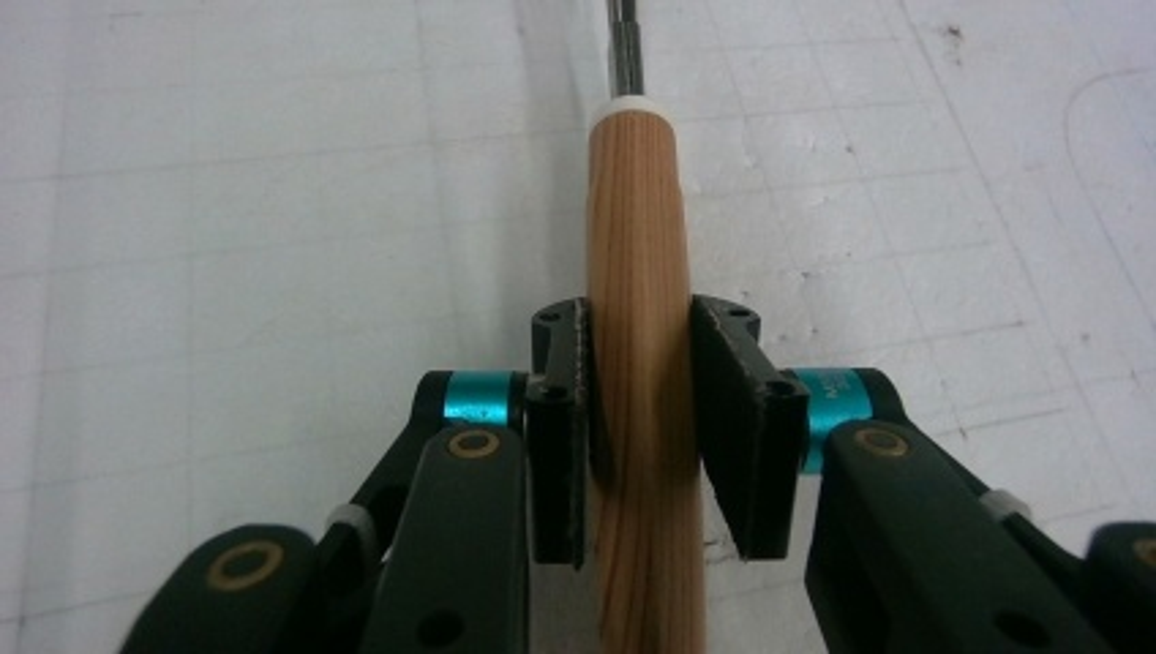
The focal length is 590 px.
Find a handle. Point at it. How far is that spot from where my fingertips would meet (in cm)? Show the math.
Where the fingertips would meet: pixel (623, 372), depth ~ 11.2 cm
Handle: pixel (647, 543), depth ~ 8.7 cm
Forward = object depth - fingertip depth = 8.7 - 11.2 = -2.5 cm
Right of the fingertips ~ 0.2 cm
Down from the fingertips ~ 2.4 cm
Straight-line distance = sqrt(forward**2 + right**2 + down**2) = sqrt((-2.5)**2 + 0.2**2 + 2.4**2) = 3.5 cm
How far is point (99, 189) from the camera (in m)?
0.116
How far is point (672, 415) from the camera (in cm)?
8.3
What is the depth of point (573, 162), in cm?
12.9
